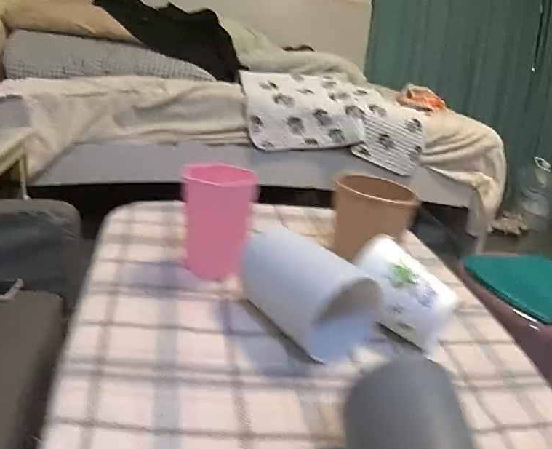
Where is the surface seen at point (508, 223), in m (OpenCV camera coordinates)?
(1.377, -0.081, 2.420)

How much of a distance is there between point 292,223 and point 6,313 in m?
0.467

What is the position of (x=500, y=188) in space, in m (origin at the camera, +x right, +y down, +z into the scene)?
(0.923, -0.196, 1.693)

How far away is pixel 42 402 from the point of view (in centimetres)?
51.1

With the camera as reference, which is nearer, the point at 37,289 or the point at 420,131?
the point at 37,289

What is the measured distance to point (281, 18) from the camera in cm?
275.5

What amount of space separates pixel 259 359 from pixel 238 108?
1260mm

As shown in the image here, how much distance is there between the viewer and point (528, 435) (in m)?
0.265

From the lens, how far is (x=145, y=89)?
1.394 metres

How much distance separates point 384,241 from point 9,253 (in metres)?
0.636

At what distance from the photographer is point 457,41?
304.8cm

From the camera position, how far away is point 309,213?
0.598 metres

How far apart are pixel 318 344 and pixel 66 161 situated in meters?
1.290

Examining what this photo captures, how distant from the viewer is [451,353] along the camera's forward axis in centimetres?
34.6

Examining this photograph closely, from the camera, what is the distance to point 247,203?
1.268 ft

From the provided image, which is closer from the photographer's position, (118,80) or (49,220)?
(49,220)

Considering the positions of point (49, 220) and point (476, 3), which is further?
point (476, 3)
